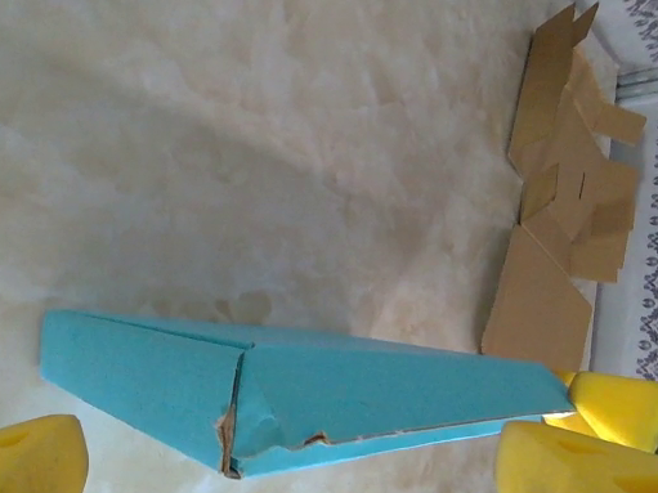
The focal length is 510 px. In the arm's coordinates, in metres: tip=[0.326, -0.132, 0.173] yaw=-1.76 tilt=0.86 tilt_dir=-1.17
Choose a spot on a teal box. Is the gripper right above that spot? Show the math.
Teal box: pixel (250, 399)
Spot straight below the gripper: (20, 335)
Gap right in the image ≈ 0.009 m
Gap up in the image ≈ 0.002 m
Image right, in the arm's axes = (cos(yaw), sin(yaw)) = (cos(-1.76), sin(-1.76)) = (-0.188, -0.982)
Image up, in the arm's axes = (-sin(yaw), cos(yaw)) = (0.982, -0.188)
Move = gap right × image right + gap up × image up = 0.009 × (-0.188, -0.982) + 0.002 × (0.982, -0.188) = (0.000, -0.009) m
Goal = tip + move = (0.326, -0.132) + (0.000, -0.009) = (0.326, -0.141) m
Distance to move = √(0.000² + (-0.009)²) = 0.009 m
Lined up (within 0.02 m)? 0.009 < 0.02, so yes
